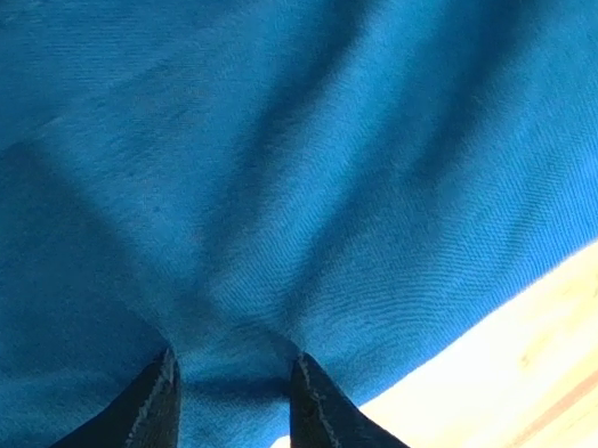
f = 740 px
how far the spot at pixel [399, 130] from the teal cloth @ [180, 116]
46 millimetres
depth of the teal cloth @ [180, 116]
128 millimetres
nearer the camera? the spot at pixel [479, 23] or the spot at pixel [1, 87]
the spot at pixel [1, 87]
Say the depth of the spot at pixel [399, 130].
151 millimetres
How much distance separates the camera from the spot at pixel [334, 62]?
136 millimetres
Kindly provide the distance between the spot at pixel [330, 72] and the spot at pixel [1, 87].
57 millimetres
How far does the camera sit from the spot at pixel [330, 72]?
137 millimetres
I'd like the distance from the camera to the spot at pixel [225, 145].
134 millimetres
